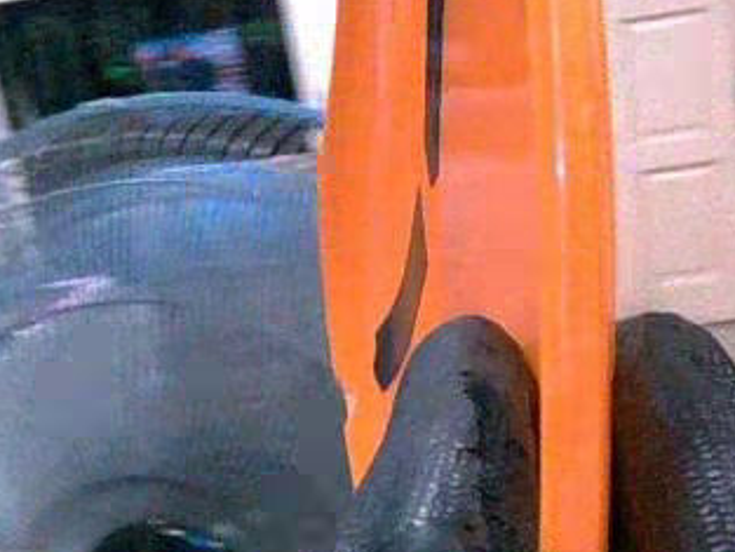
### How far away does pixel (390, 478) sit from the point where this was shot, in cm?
6.6 cm

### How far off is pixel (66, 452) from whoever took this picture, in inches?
16.7 in

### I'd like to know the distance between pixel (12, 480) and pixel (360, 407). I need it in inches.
11.3 in

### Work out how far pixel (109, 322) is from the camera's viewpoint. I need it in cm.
42.4 cm

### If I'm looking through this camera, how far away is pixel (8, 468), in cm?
43.3 cm

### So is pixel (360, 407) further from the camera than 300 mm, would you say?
no

